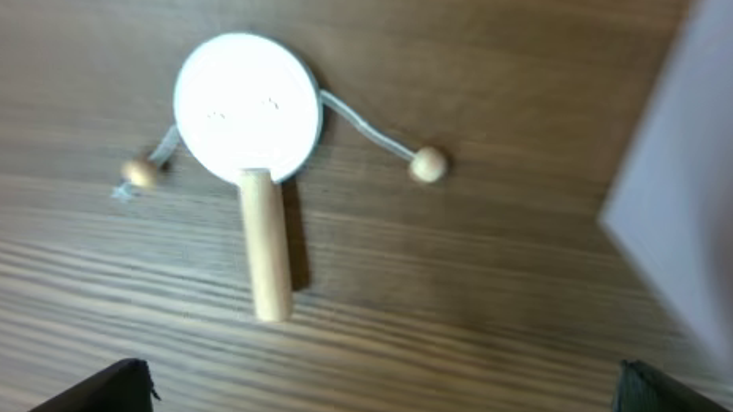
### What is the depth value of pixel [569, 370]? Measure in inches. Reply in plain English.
The z-distance from the camera to pixel [569, 370] is 8.1 inches.

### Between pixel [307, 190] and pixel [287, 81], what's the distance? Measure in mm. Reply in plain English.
The distance separating pixel [307, 190] and pixel [287, 81] is roughly 42 millimetres.

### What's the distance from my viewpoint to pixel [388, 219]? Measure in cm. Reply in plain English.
In camera coordinates, pixel [388, 219] has a depth of 19.4 centimetres.

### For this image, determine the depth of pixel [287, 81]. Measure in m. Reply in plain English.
Along the camera's viewing axis, pixel [287, 81] is 0.174 metres out.

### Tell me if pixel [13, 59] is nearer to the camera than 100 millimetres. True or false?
false

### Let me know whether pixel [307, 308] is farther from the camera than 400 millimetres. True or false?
false

